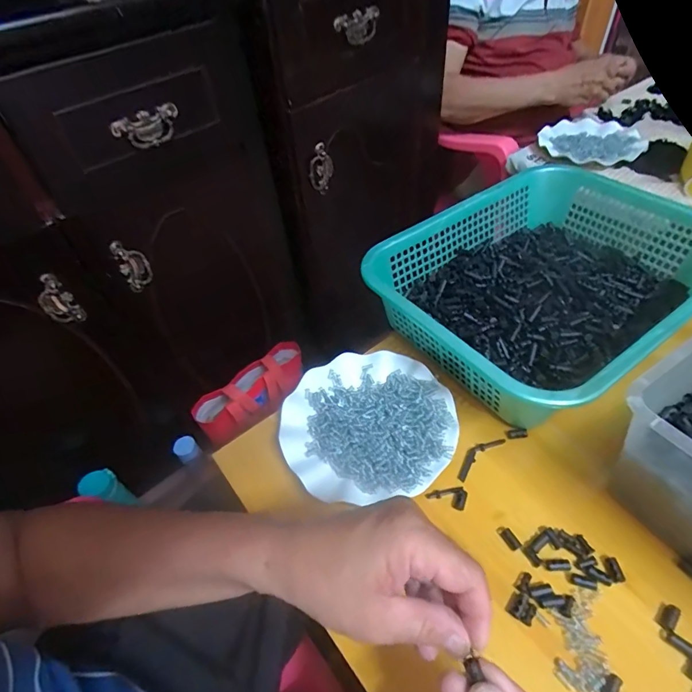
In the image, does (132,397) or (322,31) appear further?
(132,397)

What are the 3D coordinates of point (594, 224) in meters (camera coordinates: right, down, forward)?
(0.364, -0.179, 0.640)

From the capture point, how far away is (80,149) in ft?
1.726

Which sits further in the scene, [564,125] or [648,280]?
[564,125]

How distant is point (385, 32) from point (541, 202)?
0.366 m

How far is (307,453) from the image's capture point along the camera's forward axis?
0.451 meters

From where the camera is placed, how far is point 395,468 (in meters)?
0.419

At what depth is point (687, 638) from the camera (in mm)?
328

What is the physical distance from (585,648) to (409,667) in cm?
13.4

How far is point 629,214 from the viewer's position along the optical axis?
1.974 ft

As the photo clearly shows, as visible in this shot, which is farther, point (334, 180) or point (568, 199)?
point (334, 180)

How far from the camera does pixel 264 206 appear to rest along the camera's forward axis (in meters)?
0.745

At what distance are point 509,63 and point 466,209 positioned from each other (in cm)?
64.2

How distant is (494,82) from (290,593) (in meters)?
0.976

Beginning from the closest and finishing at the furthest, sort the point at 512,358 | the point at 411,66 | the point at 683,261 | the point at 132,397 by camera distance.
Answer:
the point at 512,358, the point at 683,261, the point at 411,66, the point at 132,397

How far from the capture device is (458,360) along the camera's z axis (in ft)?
1.510

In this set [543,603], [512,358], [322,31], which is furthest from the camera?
[322,31]

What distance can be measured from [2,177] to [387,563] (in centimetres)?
57.7

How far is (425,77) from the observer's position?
0.803m

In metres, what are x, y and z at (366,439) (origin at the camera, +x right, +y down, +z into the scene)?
(0.021, 0.095, 0.443)

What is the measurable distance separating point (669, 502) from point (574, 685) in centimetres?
15.4

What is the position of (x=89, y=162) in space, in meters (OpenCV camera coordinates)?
(-0.318, -0.228, 0.541)

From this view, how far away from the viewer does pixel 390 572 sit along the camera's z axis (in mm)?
238
